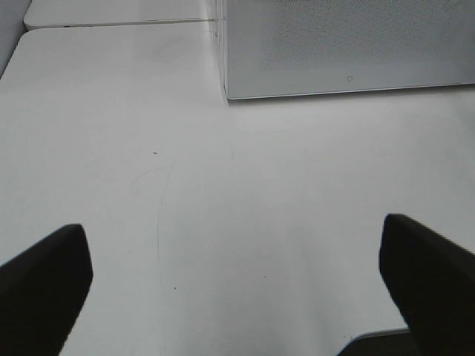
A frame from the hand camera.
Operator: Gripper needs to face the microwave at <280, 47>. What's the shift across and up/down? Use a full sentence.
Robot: The alignment correction needed for the microwave at <280, 47> in the gripper's frame is 62 millimetres right and 42 millimetres up.
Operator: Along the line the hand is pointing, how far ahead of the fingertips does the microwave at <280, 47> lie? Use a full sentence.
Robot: To be level with the microwave at <280, 47>, the gripper must still advance 385 millimetres.
